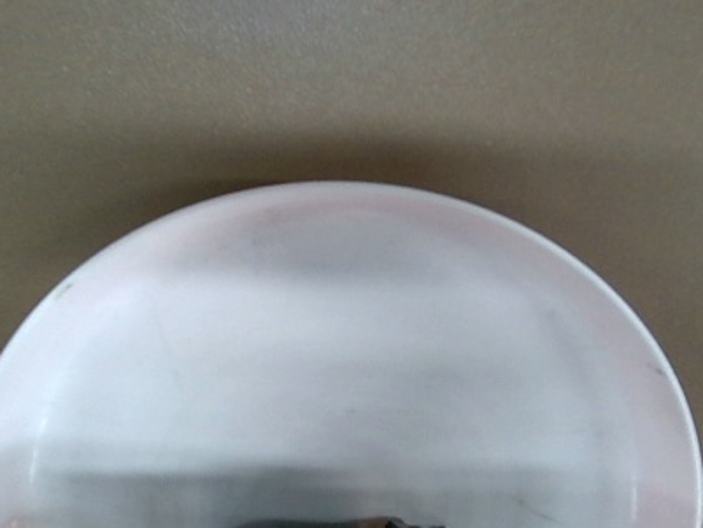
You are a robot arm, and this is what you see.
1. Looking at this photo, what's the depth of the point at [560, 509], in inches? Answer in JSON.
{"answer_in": 7.3}
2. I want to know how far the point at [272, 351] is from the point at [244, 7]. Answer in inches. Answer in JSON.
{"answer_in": 3.2}
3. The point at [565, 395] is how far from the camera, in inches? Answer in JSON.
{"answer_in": 6.9}
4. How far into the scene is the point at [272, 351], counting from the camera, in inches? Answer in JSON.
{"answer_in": 6.8}
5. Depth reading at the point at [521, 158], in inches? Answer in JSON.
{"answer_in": 6.5}
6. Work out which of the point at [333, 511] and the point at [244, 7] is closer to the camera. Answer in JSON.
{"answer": "point at [244, 7]"}
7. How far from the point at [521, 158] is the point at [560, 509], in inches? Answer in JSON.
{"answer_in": 3.8}
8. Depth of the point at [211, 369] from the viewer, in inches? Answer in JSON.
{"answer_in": 6.8}
